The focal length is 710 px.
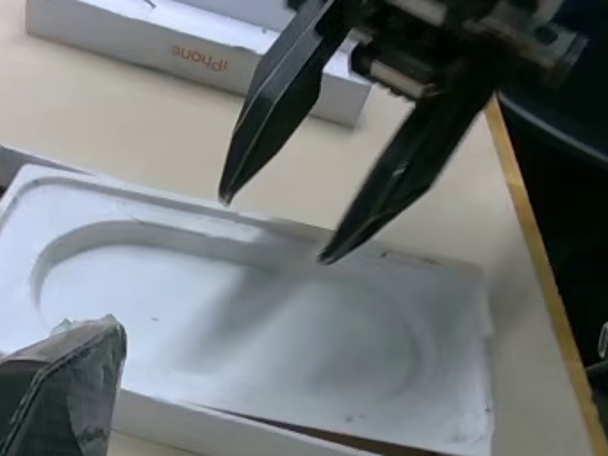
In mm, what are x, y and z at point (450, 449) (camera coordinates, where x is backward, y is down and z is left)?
(-198, 64, -42)

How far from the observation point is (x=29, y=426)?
0.215ft

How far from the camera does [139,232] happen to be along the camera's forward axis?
24.2 cm

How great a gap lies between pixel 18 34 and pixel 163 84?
0.07 metres

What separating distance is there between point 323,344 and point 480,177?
0.20 m

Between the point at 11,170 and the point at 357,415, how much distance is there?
5.90 inches

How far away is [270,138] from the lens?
0.21 metres

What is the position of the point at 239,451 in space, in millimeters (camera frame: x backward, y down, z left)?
(-192, 63, 18)

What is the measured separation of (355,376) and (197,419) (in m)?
0.06

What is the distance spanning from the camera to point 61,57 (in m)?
0.34

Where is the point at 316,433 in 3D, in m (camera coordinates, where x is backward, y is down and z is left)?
(-0.197, 0.059, -0.003)

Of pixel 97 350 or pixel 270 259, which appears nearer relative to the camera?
pixel 97 350

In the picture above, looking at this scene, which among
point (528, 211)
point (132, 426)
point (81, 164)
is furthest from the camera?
point (528, 211)

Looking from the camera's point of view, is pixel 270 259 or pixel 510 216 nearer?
pixel 270 259

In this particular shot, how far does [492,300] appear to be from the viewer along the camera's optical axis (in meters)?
0.30

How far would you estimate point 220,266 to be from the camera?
0.25 m

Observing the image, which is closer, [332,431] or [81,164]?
[332,431]

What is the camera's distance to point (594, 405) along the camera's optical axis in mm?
274

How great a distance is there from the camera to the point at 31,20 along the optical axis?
1.144 ft

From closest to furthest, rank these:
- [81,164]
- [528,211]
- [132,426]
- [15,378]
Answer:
[15,378] → [132,426] → [81,164] → [528,211]

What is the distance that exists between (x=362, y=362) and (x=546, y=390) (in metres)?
0.09

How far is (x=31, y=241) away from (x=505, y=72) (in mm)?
155

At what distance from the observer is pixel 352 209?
0.706 ft
